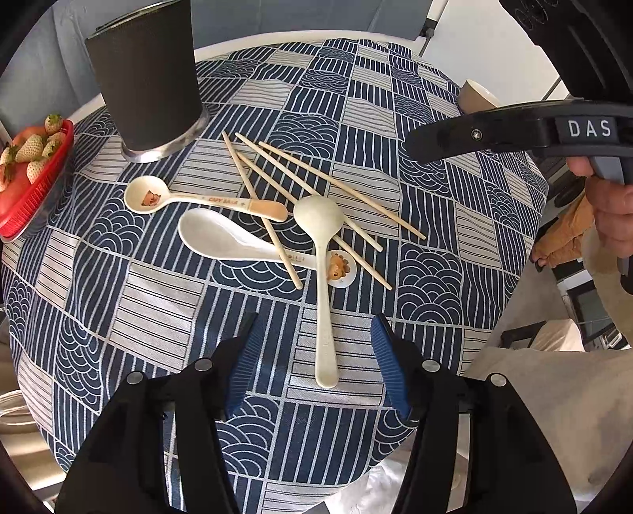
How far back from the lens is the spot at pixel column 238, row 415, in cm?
14.0 centimetres or so.
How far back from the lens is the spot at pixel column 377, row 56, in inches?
The spot at pixel column 377, row 56 sits about 15.5 inches away.
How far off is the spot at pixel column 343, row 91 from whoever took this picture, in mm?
Roughly 298 millimetres from the viewpoint.
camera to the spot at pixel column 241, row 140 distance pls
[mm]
I'd estimate 228 millimetres.
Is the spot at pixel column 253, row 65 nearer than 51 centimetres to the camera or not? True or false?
true
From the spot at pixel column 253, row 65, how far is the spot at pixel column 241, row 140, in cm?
roughly 20.0 centimetres
